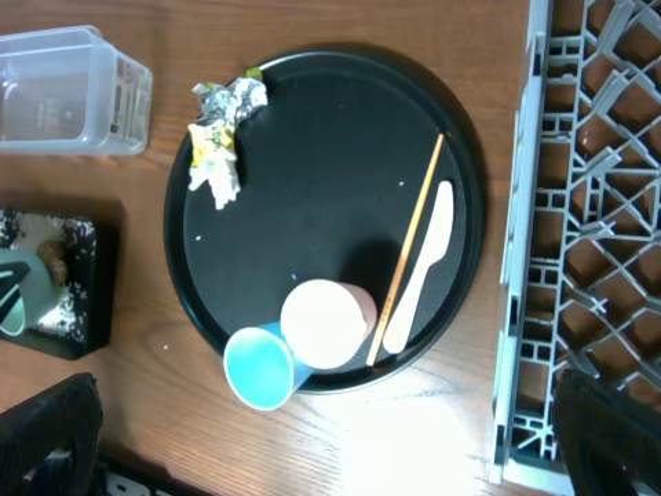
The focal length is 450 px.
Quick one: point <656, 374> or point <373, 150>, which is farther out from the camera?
Farther: point <373, 150>
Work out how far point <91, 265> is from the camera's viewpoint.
Looks like 55.5 cm.
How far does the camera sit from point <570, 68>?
Roughly 39.4 cm.
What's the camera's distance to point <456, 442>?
I'd say 43.5 cm.
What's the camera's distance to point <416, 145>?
I'd estimate 44.4 cm.
